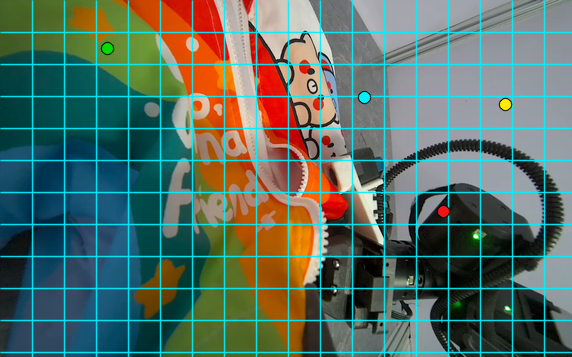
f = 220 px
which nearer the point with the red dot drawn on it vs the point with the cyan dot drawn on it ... The point with the red dot drawn on it
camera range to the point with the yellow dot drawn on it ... 52.6 centimeters
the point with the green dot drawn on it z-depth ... 10.6 centimeters
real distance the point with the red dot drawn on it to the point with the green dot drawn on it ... 24.9 centimeters
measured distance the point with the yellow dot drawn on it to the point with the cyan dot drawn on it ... 37.5 centimeters
